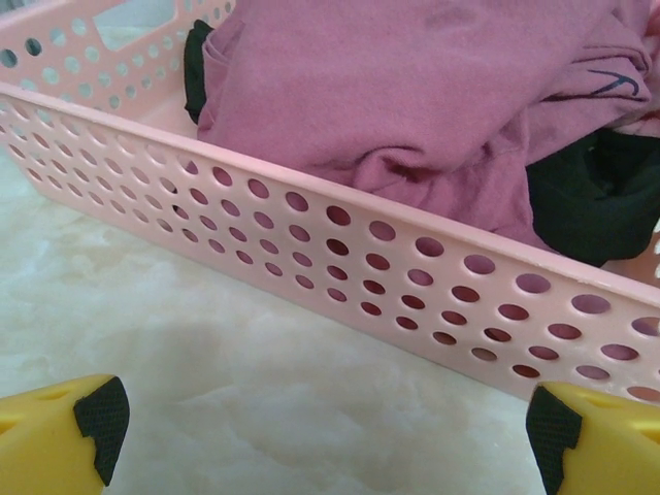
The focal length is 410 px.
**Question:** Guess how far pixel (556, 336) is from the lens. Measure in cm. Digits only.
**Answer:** 12.2

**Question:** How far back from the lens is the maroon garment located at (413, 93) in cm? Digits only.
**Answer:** 12.7

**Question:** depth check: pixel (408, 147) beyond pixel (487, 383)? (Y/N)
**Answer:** N.

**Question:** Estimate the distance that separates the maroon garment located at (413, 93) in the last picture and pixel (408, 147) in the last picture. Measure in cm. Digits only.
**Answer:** 1.7

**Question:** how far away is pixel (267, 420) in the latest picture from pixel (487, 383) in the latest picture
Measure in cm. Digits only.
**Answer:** 8.8

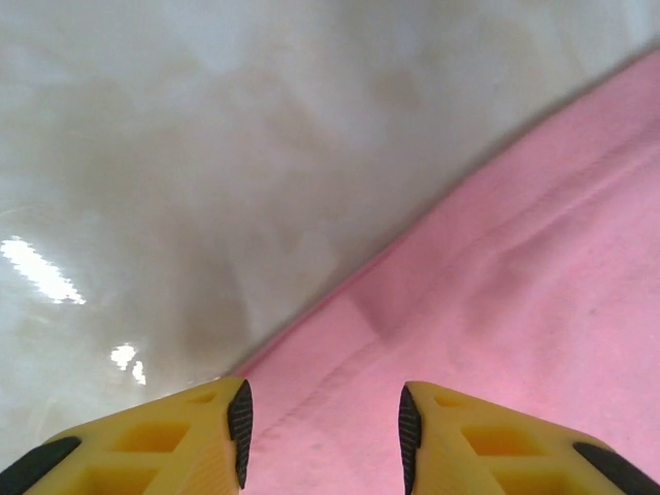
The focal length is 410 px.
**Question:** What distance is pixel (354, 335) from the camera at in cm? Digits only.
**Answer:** 11.2

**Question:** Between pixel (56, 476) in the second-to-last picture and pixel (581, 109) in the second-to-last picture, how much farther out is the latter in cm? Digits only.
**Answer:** 8.9

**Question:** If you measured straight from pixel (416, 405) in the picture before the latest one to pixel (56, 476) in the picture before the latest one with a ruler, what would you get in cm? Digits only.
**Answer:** 12.1

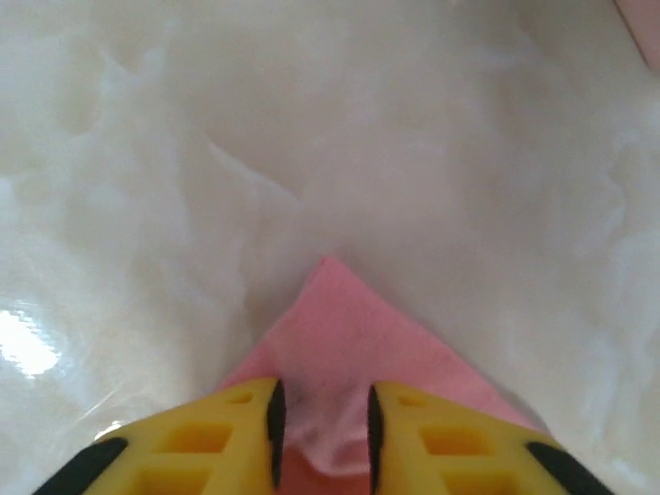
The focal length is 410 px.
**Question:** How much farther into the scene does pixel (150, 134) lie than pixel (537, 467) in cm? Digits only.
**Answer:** 2.8

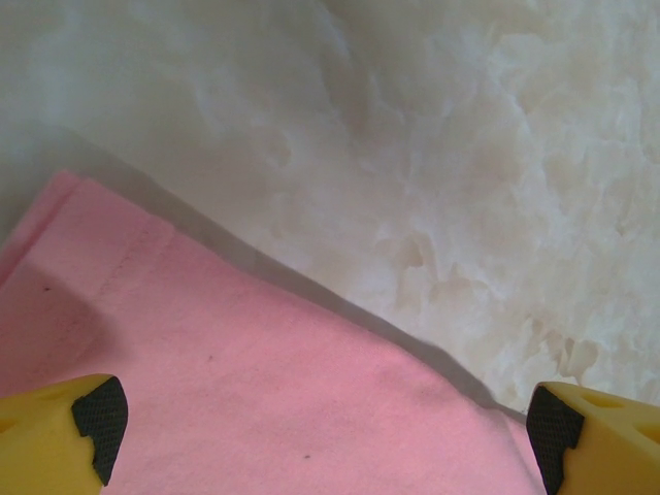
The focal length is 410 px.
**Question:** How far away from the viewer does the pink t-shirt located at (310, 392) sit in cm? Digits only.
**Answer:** 14.8

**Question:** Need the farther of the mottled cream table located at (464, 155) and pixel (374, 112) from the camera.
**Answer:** mottled cream table located at (464, 155)

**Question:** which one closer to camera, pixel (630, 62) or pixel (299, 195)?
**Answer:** pixel (299, 195)

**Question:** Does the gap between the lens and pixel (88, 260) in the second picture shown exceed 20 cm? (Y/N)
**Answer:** N.

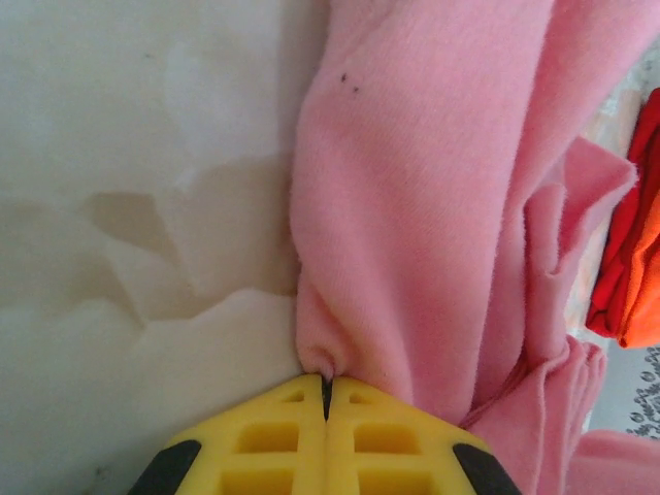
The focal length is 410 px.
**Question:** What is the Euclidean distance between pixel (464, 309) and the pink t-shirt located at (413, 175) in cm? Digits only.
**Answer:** 3.3

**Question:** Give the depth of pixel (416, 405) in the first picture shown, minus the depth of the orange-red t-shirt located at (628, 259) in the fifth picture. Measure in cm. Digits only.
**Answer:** -17.0

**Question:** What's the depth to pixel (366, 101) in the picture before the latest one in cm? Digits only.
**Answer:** 13.3

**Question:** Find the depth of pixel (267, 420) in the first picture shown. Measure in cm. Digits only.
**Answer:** 15.4

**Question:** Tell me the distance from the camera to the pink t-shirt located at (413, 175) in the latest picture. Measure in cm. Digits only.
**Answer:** 6.9

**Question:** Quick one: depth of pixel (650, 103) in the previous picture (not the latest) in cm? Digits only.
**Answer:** 20.7

